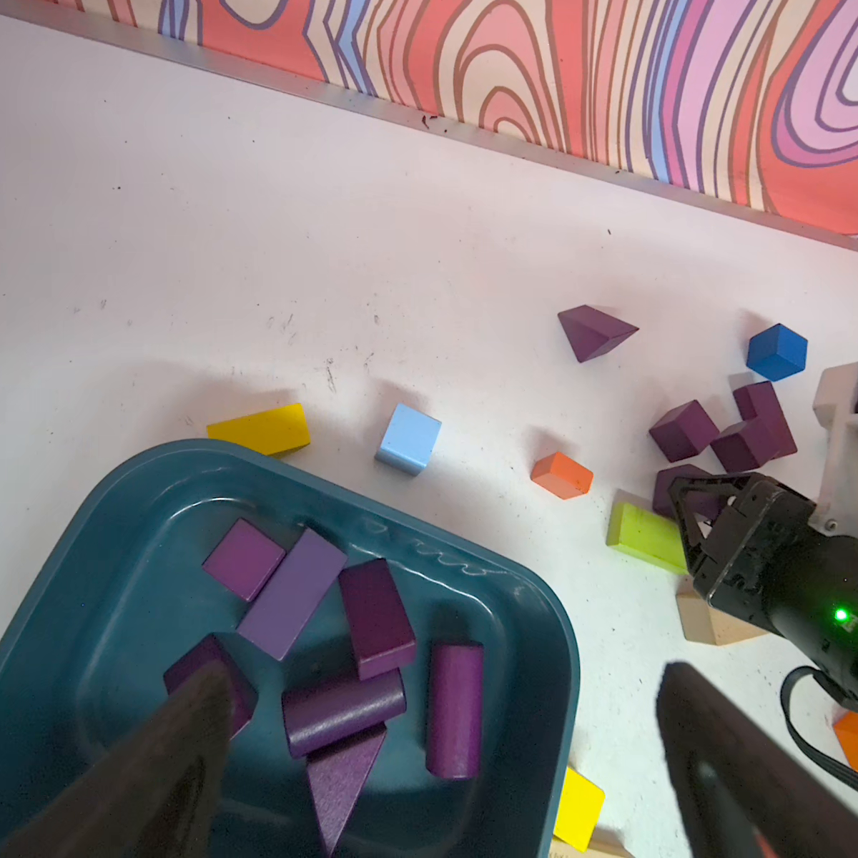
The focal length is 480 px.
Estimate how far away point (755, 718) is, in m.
0.33
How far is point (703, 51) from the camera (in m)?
0.37
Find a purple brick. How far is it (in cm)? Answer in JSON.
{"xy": [277, 618], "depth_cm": 25.3}
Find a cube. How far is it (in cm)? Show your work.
Position in the image: (410, 436)
Edge pixels: (397, 468), (421, 412)
Span in pixels = √((421 − 397)² + (468 − 412)²) = 61 px
Actual span ≈ 3.5 cm
Distance from the camera = focal length × actual span / span in pixels = 480 × 3.5 / 61 = 27.5 cm
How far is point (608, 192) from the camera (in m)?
0.43
